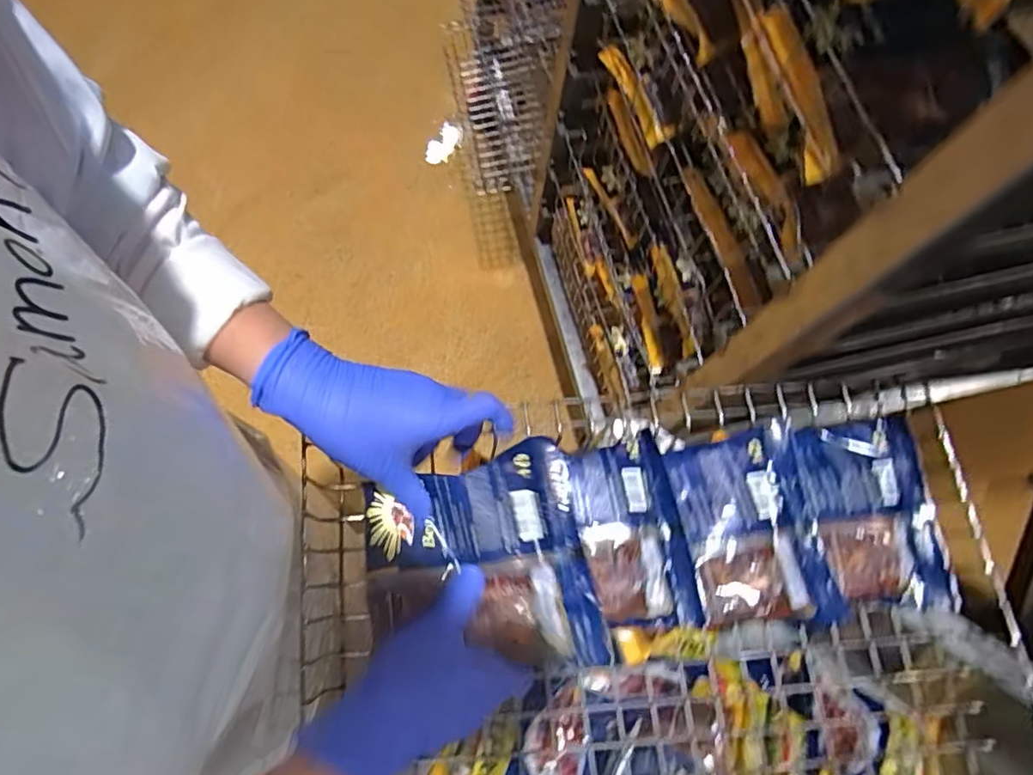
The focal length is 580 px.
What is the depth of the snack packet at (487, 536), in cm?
37.5
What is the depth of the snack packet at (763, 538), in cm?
43.5
